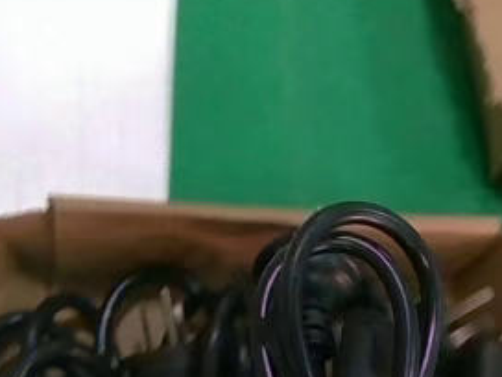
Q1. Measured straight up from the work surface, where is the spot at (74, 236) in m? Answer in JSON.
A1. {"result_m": 0.041}

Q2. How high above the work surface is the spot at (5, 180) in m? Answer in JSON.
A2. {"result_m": 0.000}

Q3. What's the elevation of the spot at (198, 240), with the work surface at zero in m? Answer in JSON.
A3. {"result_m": 0.040}

